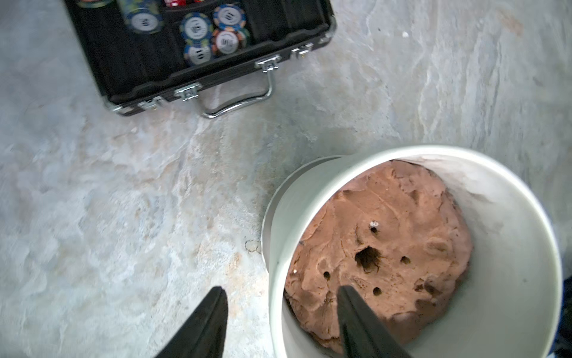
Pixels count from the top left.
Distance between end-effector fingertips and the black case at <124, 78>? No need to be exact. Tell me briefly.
The gap from the gripper tips to the black case at <124, 78> is around 0.31 metres.

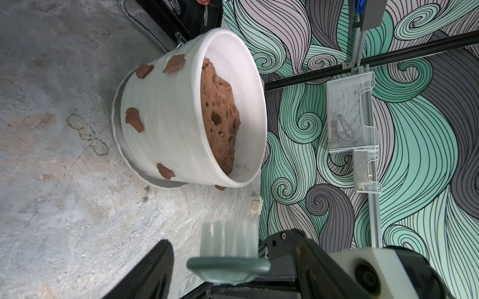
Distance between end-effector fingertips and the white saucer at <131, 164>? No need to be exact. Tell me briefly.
The gap from the gripper tips to the white saucer at <131, 164> is around 0.23 metres.

